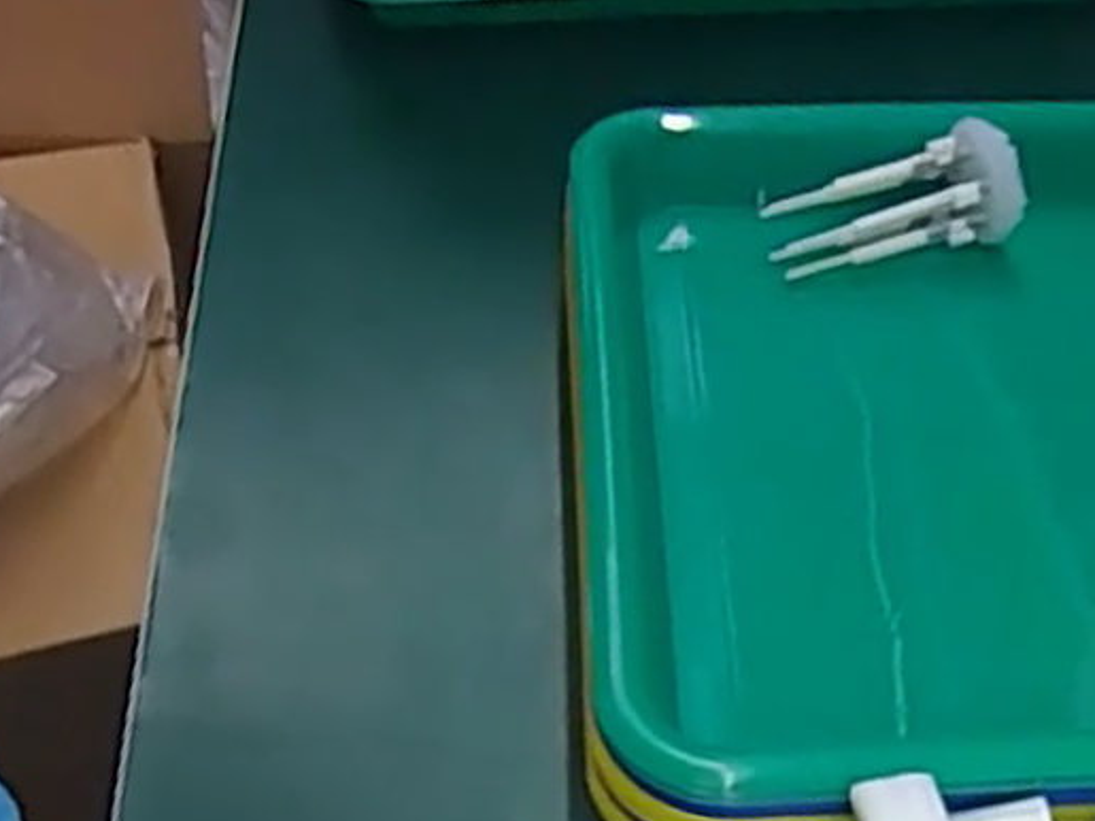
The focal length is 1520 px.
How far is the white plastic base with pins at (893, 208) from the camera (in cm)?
47.3
